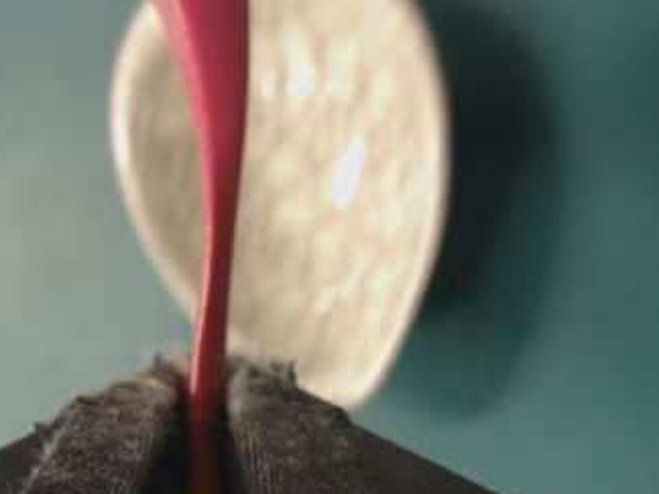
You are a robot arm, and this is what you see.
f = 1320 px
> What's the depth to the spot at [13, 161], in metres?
~0.292 m
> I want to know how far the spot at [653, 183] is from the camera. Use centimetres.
~25.3 cm
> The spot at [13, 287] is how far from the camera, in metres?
~0.288 m
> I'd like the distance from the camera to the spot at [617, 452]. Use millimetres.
~247 mm
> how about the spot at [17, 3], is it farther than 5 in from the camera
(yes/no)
yes
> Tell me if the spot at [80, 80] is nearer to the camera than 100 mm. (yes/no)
no
